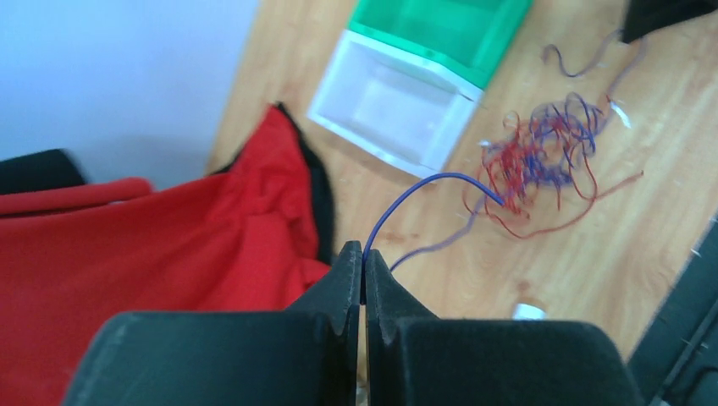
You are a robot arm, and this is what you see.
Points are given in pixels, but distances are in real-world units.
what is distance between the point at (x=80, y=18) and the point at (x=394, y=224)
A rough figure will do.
~19 inches

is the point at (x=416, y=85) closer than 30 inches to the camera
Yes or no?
Yes

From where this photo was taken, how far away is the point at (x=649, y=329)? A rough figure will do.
~14 inches

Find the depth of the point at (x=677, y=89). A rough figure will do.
~14 inches

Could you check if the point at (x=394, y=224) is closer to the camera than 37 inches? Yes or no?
Yes

